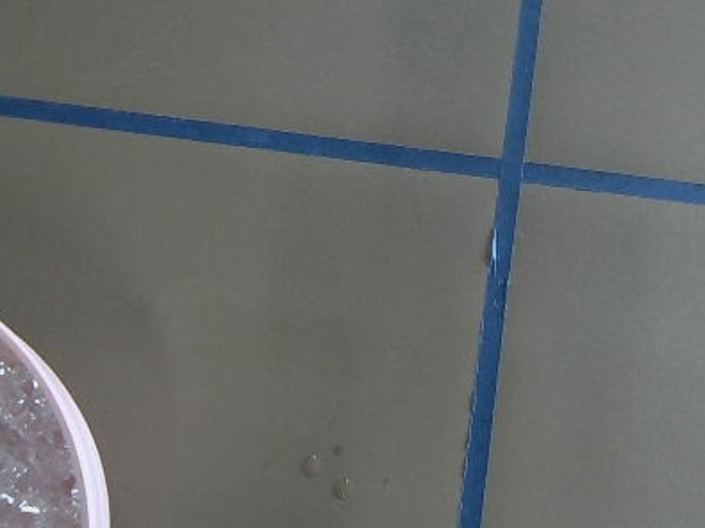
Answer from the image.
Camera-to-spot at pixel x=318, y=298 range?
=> Approximately 38.2 cm.
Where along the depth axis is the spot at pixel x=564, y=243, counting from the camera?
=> Depth: 38.0 cm.
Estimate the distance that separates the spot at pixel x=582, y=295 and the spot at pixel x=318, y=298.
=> 12.2 cm
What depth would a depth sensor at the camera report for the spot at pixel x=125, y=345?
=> 38.3 cm.
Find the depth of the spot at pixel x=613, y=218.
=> About 38.0 cm.
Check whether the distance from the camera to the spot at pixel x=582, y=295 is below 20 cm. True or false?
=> false
